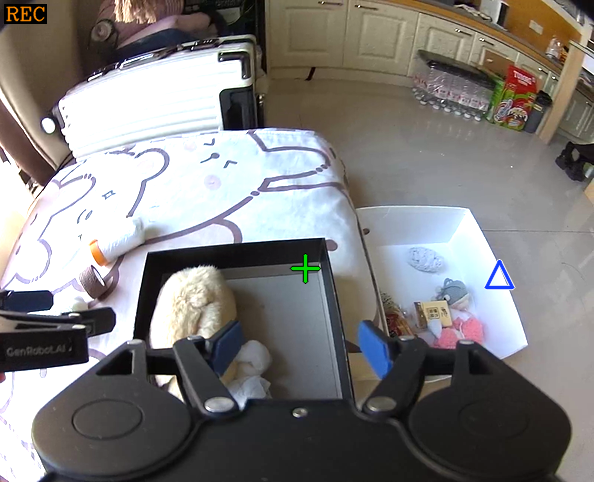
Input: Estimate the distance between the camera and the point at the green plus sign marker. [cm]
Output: 33.2 cm
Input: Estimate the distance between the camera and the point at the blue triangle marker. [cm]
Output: 41.9 cm
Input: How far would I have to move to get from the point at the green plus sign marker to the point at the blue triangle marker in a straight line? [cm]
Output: 37.3 cm
